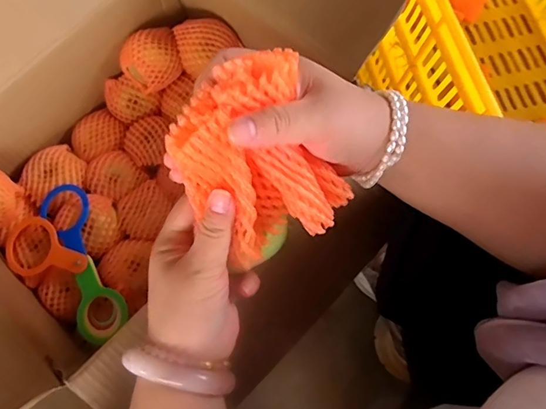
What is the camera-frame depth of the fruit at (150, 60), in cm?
60.1
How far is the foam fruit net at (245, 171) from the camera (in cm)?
27.4
